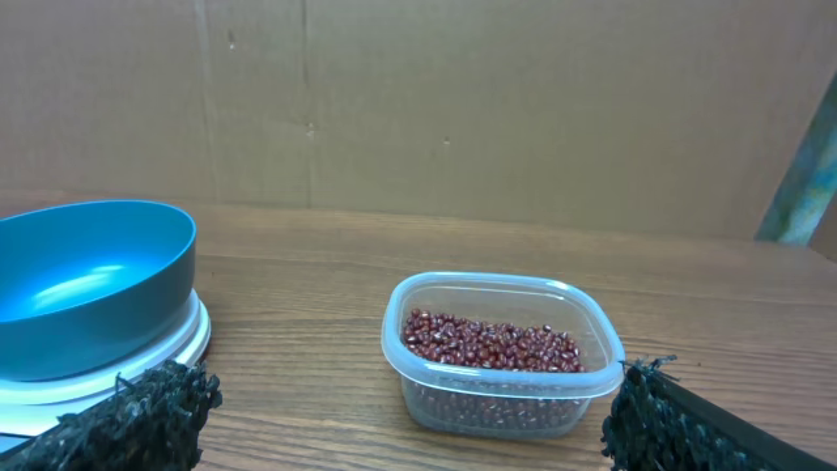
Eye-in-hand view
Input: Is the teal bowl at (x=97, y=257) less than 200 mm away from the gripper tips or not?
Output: No
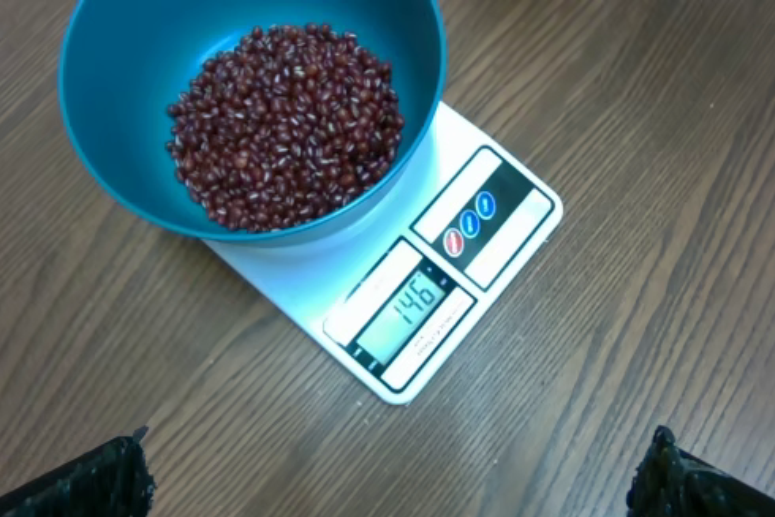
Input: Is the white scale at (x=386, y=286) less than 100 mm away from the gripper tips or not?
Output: No
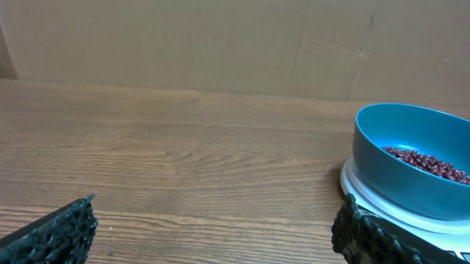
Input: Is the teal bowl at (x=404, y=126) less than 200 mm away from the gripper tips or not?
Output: No
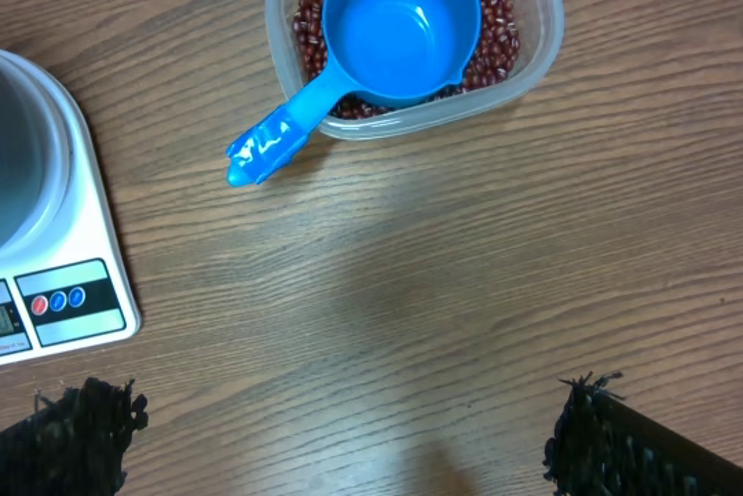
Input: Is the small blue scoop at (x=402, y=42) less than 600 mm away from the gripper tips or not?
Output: Yes
